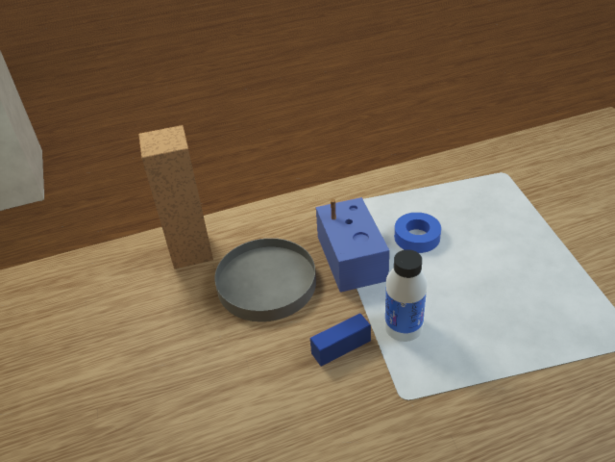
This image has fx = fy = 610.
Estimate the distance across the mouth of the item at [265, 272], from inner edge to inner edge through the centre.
13 centimeters
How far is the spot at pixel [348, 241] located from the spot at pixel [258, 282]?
13 centimeters
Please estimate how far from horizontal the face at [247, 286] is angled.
0°
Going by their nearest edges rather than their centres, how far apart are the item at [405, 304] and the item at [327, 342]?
2 centimeters
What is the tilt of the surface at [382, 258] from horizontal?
90°
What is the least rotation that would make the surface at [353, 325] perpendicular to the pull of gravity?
0°
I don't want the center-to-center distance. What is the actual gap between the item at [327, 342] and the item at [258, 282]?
6 centimeters
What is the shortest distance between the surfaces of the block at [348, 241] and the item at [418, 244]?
3 centimeters
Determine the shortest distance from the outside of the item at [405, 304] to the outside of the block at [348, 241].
5 centimeters
